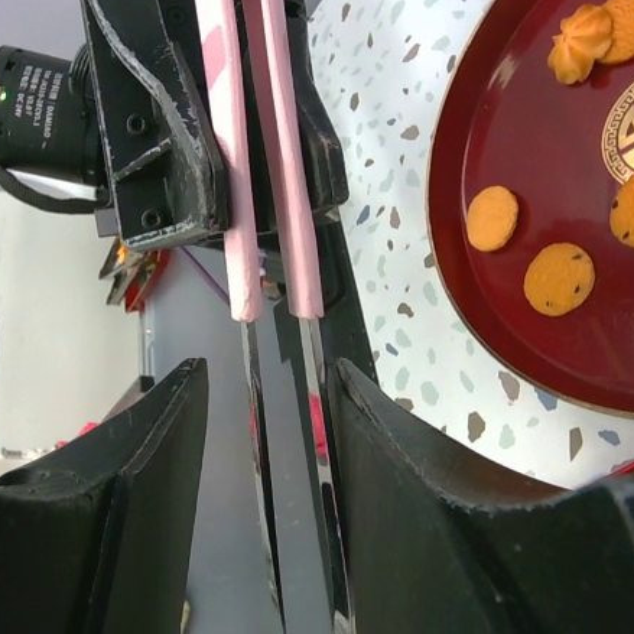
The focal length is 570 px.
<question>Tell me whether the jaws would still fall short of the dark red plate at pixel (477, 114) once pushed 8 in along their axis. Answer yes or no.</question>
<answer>Yes.</answer>
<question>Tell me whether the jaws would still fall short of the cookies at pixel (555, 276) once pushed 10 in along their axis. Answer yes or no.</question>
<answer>No.</answer>
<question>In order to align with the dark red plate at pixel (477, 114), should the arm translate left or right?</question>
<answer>Right.</answer>
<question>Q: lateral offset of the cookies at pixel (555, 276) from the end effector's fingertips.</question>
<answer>0.165 m right.</answer>
